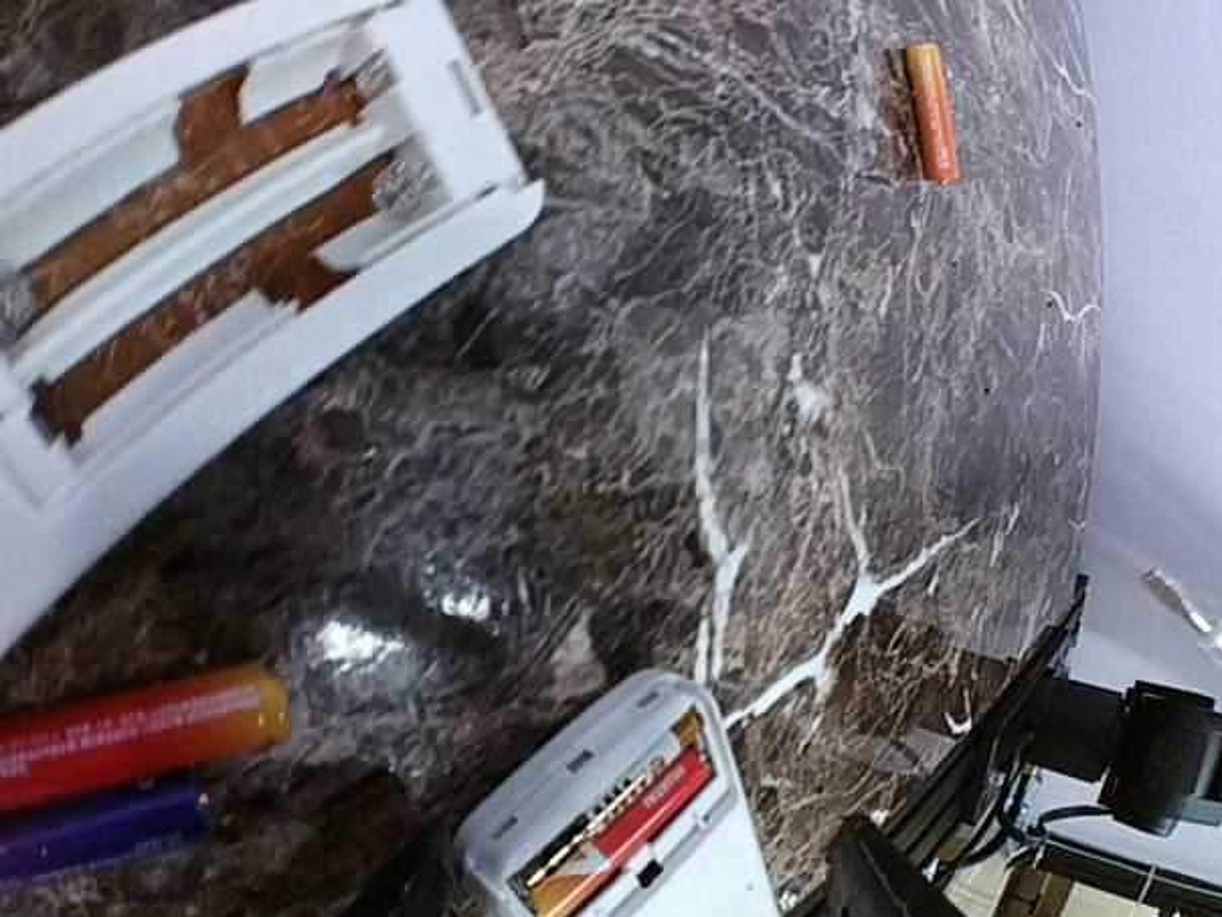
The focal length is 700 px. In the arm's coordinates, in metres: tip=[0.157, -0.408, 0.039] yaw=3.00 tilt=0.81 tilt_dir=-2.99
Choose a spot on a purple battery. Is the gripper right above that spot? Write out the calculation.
Purple battery: pixel (146, 818)
Spot straight below the gripper: (580, 813)
Error right in the picture ≈ -0.061 m
Error up in the picture ≈ 0.024 m
Picture right, in the arm's axes = (cos(yaw), sin(yaw)) = (cos(3.00), sin(3.00)) = (-0.990, 0.141)
Picture up, in the arm's axes = (-sin(yaw), cos(yaw)) = (-0.141, -0.990)
Move = error right × picture right + error up × picture up = -0.061 × (-0.990, 0.141) + 0.024 × (-0.141, -0.990) = (0.057, -0.032) m
Target = tip + move = (0.157, -0.408) + (0.057, -0.032) = (0.214, -0.440) m
Distance to move = √(0.057² + (-0.032)²) = 0.065 m
Lined up (within 0.02 m)? 0.065 ≥ 0.02, so no
